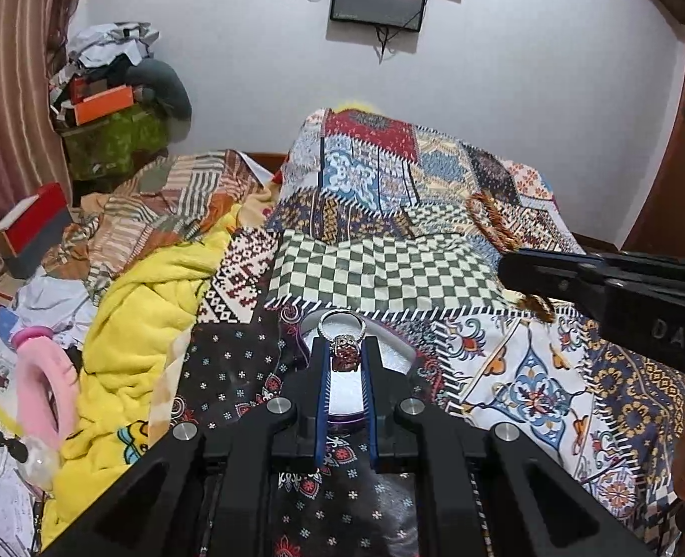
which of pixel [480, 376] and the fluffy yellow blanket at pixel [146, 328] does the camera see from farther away The fluffy yellow blanket at pixel [146, 328].
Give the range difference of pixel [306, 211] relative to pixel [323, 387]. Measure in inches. About 15.8 inches.
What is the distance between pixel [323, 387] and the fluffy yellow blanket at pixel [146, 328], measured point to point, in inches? About 12.0 inches.
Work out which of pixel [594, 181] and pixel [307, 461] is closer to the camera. Pixel [307, 461].
